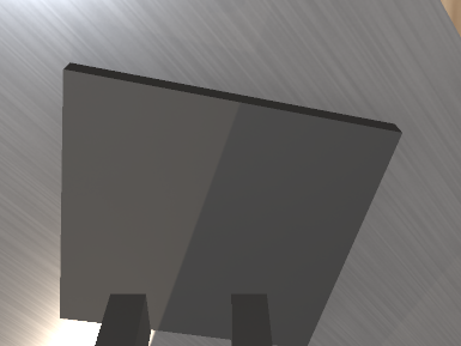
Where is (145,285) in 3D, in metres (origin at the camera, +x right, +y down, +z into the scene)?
(-0.032, 0.042, 0.162)

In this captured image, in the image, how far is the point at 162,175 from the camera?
13.9 cm

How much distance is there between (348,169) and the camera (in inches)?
5.48

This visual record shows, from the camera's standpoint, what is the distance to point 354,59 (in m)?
0.129

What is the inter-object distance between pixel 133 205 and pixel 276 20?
0.073 metres

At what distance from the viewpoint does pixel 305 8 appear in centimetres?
12.1

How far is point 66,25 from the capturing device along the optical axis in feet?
0.399

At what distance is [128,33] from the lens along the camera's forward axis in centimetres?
12.3

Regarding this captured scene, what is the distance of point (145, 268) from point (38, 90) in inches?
2.80

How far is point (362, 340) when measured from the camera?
19.0cm

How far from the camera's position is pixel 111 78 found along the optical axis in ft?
0.402

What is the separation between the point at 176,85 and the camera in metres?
0.128

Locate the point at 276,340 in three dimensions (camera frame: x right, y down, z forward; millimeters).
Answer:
(19, 69, 179)

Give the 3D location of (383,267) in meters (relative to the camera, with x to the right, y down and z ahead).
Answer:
(0.060, 0.037, 0.170)
